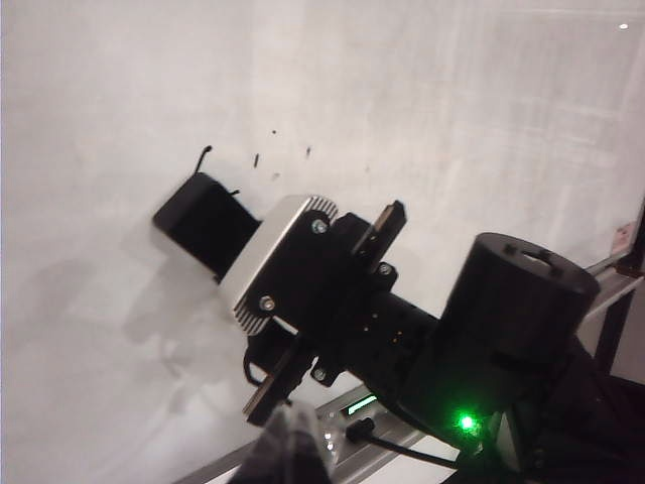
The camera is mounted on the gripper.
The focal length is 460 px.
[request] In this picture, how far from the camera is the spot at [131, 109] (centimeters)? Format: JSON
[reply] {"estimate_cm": 28.2}
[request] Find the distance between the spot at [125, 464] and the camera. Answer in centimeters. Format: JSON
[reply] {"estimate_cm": 36.5}
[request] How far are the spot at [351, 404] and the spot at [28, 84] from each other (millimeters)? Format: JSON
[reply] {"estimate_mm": 439}
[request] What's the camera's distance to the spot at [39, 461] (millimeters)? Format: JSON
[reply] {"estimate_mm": 319}
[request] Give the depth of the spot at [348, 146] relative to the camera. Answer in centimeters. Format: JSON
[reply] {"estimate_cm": 39.9}
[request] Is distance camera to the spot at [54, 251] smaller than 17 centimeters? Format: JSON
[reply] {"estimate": false}
